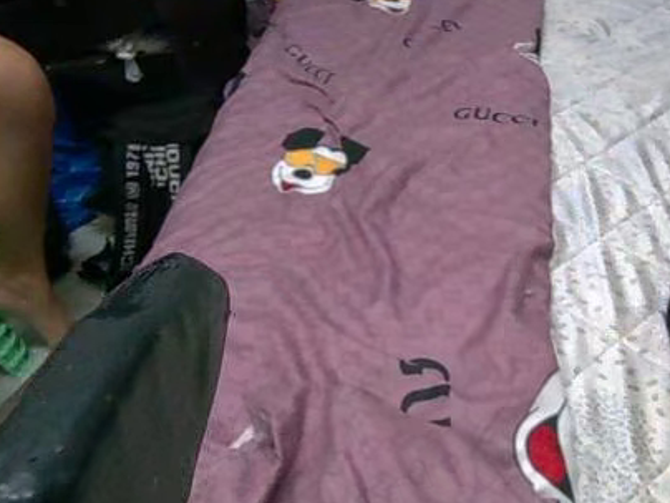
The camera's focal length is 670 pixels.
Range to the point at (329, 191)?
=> Approximately 719 millimetres.
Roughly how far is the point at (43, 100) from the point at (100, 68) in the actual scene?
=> roughly 285 millimetres
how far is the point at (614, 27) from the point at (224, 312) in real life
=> 981 millimetres
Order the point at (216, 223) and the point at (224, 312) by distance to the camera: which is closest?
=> The point at (224, 312), by the look of it.
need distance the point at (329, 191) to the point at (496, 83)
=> Around 261 millimetres.
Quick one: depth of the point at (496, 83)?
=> I'd say 807 millimetres.
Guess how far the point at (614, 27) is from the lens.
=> 930 millimetres, roughly.
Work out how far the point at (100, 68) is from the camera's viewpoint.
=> 1160 millimetres, roughly.
